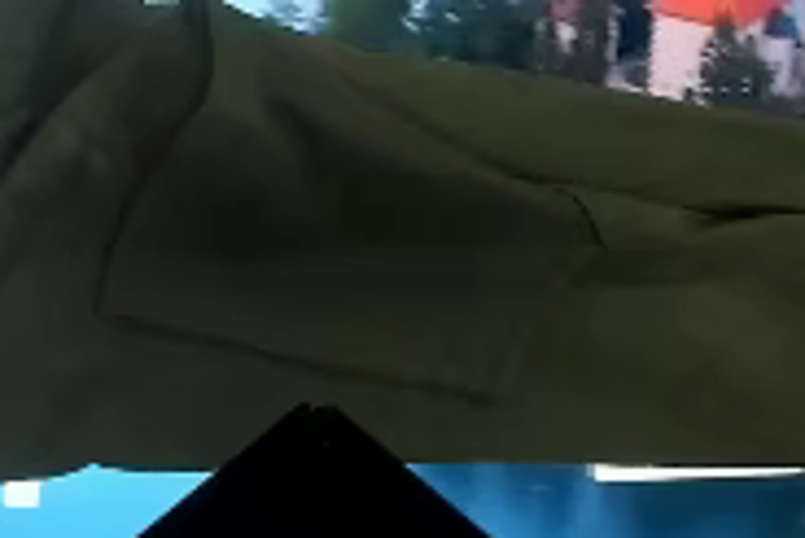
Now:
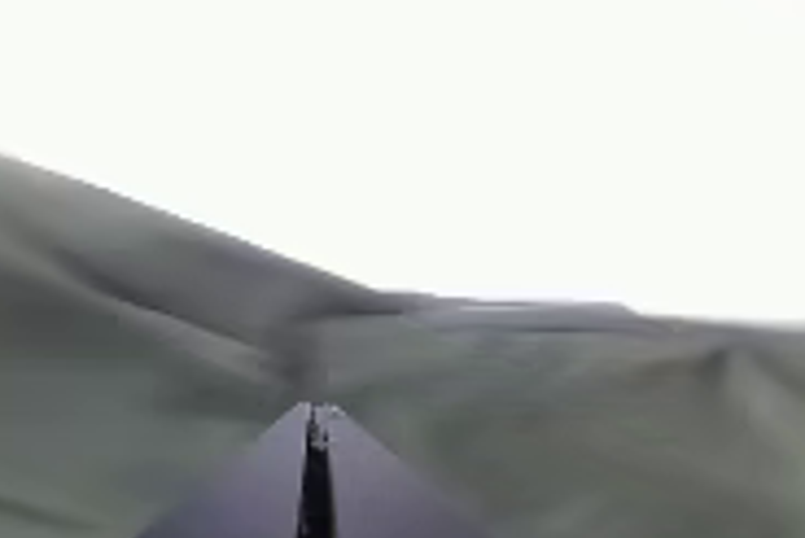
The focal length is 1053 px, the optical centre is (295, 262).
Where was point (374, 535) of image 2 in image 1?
on the gripper
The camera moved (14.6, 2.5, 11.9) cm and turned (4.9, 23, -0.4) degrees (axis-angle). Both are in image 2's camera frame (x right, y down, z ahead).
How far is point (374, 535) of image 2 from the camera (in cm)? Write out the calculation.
In image 1: it moves with the camera, so can't triangulate
Estimated depth: about 11.5 cm
